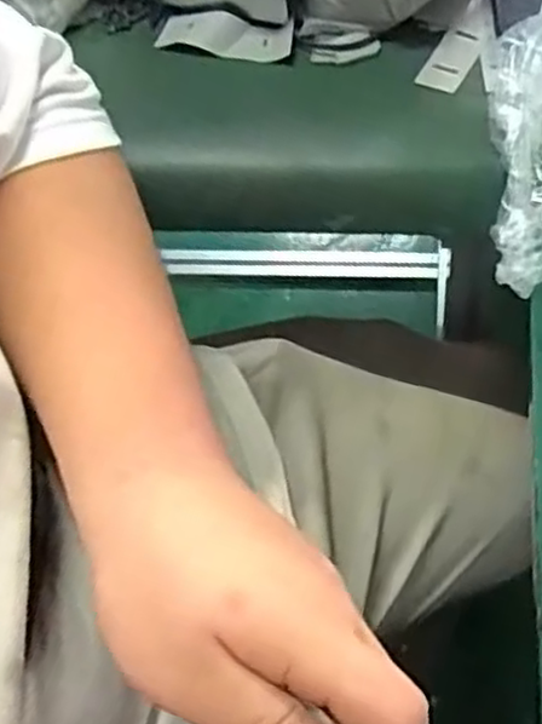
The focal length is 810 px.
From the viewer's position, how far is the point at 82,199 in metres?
0.36

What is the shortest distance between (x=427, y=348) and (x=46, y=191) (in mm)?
331

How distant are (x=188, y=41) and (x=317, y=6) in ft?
0.27

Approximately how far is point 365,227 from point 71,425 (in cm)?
21.4

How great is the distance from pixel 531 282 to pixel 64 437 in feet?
0.77

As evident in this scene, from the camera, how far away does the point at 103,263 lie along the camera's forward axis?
1.155 ft

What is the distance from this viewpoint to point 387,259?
1.14m

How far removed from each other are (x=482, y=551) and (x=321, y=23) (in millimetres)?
370

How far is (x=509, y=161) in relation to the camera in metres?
0.43

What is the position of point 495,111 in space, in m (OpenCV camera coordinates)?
(0.123, -0.136, 0.433)

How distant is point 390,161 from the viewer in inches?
18.05

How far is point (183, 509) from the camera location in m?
0.29

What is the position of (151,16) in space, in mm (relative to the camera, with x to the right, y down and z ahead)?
(-75, -224, 532)

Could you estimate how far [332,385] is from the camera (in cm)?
54.0

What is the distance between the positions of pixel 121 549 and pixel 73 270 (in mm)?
125

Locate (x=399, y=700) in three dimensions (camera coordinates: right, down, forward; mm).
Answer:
(40, 104, 250)

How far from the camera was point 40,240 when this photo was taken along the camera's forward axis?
0.34 m

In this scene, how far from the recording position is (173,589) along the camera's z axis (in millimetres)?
260
